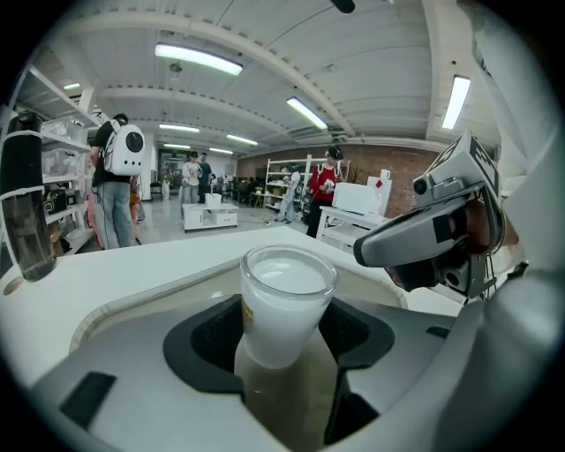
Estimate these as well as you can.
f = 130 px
Which object lies further away from the lens, the cup at pixel (x=285, y=309) or the spot at (x=270, y=122)?

The spot at (x=270, y=122).

Depth reading at the spot at (x=393, y=212) (centimetres)?

279 cm.

Pick the nearer of the spot at (x=231, y=218) and the spot at (x=216, y=119).

The spot at (x=231, y=218).

Please tell me the depth of the spot at (x=252, y=217) as seen from the camera. Report lengths in centimetres.

361 cm.

Work out how far the spot at (x=175, y=212) is from the camera's viewpoint. Report lengths in centimetres.

307 cm.

From the camera, how far is the spot at (x=392, y=203) (centimetres)?

278 cm.

So how far is the spot at (x=175, y=212) from the cup at pixel (x=285, y=309) (centimetres)?

418 cm.

Judging from the image, how far is the spot at (x=231, y=218) from the spot at (x=393, y=212) (centimetres)?

382 cm.

